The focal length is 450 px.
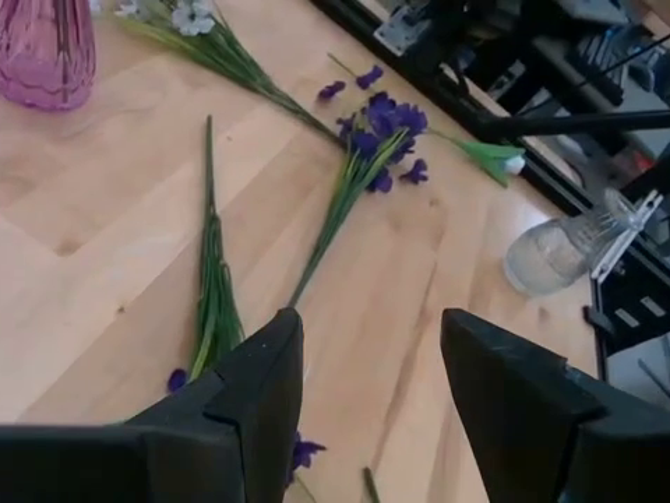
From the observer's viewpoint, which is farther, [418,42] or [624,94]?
[624,94]

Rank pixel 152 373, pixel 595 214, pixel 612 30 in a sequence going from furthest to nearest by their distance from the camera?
pixel 612 30
pixel 595 214
pixel 152 373

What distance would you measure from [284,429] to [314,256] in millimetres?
289

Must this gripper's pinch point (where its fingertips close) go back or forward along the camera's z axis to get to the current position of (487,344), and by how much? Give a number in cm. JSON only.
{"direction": "back", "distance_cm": 2.7}

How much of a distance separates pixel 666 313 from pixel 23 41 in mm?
890

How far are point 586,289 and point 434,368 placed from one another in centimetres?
33.4

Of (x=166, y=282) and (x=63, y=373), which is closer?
(x=63, y=373)

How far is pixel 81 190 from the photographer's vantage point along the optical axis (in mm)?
298

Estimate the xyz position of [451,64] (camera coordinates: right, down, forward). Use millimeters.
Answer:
(174, -280, 681)

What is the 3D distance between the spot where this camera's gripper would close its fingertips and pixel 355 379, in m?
0.23

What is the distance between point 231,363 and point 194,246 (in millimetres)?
261

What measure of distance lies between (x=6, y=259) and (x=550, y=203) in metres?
0.68

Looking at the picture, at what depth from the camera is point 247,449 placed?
0.204 ft

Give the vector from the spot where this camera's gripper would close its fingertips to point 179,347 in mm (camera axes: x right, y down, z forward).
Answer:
(-104, 38, 165)

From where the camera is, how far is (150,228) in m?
0.31

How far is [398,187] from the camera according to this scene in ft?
1.63

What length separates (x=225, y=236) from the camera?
340mm

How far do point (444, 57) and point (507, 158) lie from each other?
0.17m

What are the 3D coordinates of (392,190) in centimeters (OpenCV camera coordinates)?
(6.2, -6.5, 48.9)

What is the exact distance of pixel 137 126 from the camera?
35.4 cm

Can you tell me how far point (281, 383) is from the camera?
0.264ft

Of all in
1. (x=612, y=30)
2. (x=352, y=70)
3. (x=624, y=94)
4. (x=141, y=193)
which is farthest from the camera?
(x=612, y=30)

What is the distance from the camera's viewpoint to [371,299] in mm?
383

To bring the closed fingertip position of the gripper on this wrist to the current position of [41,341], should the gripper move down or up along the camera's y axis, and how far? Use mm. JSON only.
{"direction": "down", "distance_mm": 28}

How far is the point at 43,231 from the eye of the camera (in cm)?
27.0

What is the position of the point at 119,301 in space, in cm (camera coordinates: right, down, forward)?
(-13.1, 3.0, 27.1)

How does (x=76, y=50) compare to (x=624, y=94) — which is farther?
(x=624, y=94)
